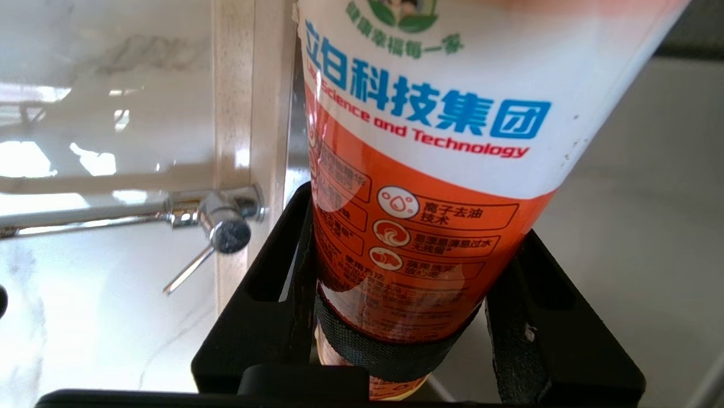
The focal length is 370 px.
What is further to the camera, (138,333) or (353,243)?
(138,333)

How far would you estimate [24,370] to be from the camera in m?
0.462

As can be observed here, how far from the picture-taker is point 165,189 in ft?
1.552

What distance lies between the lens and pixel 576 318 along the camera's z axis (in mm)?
66

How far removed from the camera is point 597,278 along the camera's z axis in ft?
1.149

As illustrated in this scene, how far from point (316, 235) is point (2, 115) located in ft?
1.498

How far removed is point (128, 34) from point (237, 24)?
116 millimetres

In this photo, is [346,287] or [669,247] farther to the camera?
[669,247]

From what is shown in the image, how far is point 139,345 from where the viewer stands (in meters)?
0.533

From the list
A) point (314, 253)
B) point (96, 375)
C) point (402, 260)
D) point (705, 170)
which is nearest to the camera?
point (402, 260)

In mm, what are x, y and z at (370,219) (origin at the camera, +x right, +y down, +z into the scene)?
(1, 3, 61)

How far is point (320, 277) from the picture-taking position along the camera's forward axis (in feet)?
0.284

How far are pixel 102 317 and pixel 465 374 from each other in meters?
0.491

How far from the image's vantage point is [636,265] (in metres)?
0.323

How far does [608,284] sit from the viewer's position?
0.343 m

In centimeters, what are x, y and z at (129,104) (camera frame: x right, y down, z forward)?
(-26.3, -11.3, 42.1)

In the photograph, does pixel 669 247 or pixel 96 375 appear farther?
pixel 96 375

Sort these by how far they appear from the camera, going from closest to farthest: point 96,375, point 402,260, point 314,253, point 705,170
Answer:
point 402,260 < point 314,253 < point 705,170 < point 96,375

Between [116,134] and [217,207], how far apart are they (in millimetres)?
147

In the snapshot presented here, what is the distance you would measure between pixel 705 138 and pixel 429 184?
337mm

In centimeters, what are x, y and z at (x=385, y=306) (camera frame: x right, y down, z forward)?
(0.5, 2.1, 7.5)

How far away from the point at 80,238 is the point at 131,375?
0.778ft

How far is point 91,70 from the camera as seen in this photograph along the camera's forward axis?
392 mm
